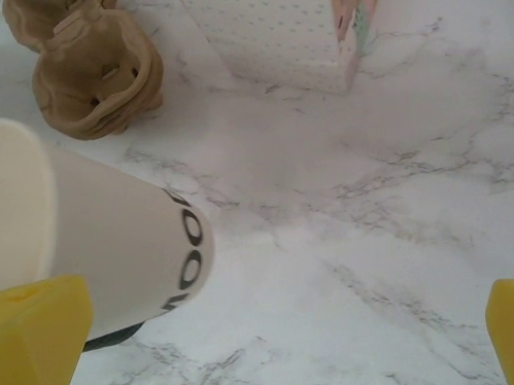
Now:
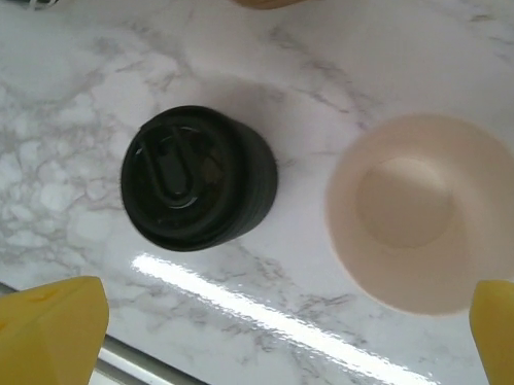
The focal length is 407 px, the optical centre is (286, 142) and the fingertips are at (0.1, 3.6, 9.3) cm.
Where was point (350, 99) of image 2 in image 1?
[196, 181]
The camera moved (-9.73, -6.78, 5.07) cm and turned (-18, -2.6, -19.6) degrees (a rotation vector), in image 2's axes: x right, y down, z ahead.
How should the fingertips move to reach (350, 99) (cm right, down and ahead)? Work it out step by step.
Same point in image 1: (196, 181)
Lens distortion: small
Without the rotation = (196, 181) rotated by (18, 2.6, 19.6) degrees = (227, 24)
Parallax in x = 227 − 350 = -123 px
Pixels from centre = 227 − 286 = -59 px
Depth = (focal length × move right − pixels from centre × move ahead) / parallax = (407 × (-9.73) − (-59) × 5.07) / (-123) = (-3960.11 − (-299.13)) / (-123) = -3660.98 / (-123) = 29.8 cm
Right of the camera = (x − centre x) × depth / focal length = (350 − 286) × 29.8 / 407 = 4.7 cm
Down from the camera = (y − centre y) × depth / focal length = (99 − 142) × 29.8 / 407 = -3.1 cm
Offset = (right, down, depth) − fingertips = (4.7, -3.1, 29.8) − (0.1, 3.6, 9.3) = (4.6, -6.7, 20.5) cm
Between the fingers? no
